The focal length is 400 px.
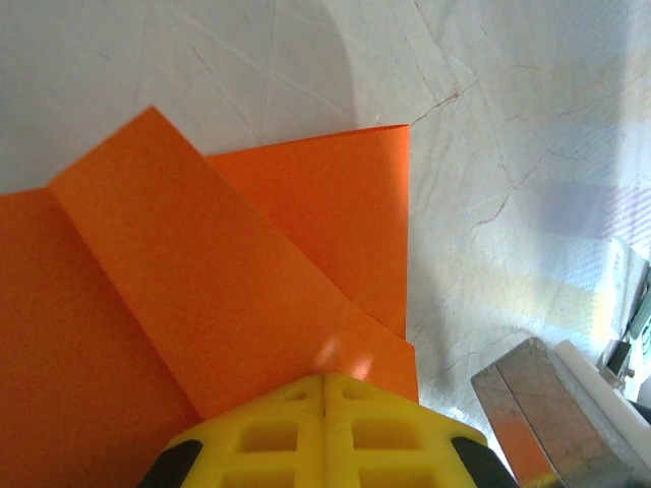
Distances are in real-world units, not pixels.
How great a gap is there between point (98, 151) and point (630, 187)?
0.375 metres

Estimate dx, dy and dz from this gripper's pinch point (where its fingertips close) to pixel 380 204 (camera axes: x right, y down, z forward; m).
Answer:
(0.014, -0.045, 0.002)

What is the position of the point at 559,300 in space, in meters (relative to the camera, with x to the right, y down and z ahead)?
(0.138, 0.032, 0.227)

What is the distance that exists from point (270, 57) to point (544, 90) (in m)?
0.134

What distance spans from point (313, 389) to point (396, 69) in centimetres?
7.4

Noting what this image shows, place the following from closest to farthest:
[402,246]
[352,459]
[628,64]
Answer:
[352,459] < [402,246] < [628,64]

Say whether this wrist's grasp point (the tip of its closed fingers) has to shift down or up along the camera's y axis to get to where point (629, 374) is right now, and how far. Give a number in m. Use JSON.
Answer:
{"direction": "down", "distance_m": 0.115}

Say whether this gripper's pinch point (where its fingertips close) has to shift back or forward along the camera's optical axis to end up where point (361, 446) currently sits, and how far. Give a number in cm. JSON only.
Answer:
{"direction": "back", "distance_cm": 2.0}

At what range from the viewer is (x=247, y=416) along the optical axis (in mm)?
71

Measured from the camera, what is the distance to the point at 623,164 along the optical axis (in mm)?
277

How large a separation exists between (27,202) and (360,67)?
66 mm

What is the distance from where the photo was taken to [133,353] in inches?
2.41

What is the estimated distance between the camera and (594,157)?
22.4cm

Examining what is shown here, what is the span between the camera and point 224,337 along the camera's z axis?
7.1 cm

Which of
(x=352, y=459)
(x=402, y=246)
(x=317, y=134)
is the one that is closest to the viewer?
(x=352, y=459)

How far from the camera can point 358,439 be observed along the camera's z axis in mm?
72

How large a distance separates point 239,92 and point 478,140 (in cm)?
8.8

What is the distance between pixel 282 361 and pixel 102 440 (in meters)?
0.033

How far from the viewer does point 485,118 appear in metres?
0.127

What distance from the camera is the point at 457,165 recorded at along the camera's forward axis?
120 millimetres

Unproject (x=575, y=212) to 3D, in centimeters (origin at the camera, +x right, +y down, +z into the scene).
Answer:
(14.0, -1.8, 21.6)

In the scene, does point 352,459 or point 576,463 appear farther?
point 576,463

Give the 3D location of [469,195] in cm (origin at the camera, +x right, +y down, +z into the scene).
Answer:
(4.8, -1.6, 12.9)

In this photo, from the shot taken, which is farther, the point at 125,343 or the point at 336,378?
the point at 336,378

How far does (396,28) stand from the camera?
0.297 feet

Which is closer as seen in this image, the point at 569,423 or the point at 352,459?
the point at 352,459

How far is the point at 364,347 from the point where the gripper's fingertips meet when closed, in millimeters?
15
